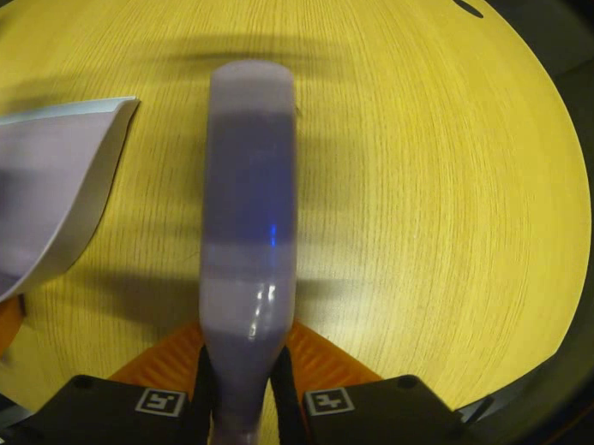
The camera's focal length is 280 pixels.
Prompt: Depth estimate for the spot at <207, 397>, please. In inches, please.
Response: 2.7 in, roughly.

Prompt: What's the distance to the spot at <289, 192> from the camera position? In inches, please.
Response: 4.1 in, roughly.

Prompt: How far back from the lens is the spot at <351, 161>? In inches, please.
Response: The camera is 6.1 in from the spot at <351, 161>.

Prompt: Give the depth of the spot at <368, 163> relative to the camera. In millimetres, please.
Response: Estimated at 155 mm.

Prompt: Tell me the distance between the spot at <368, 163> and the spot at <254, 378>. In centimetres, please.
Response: About 13.8 cm, straight-line.

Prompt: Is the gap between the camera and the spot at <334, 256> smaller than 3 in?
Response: Nope.

